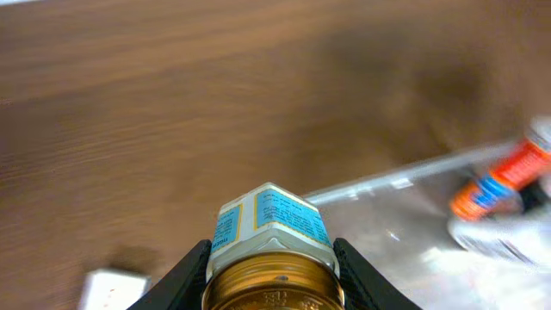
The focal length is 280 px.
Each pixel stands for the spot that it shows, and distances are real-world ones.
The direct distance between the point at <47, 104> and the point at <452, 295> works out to 54.0 cm.
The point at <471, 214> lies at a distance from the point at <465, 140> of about 10.9 cm.
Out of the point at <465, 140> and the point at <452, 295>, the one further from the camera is the point at <465, 140>.
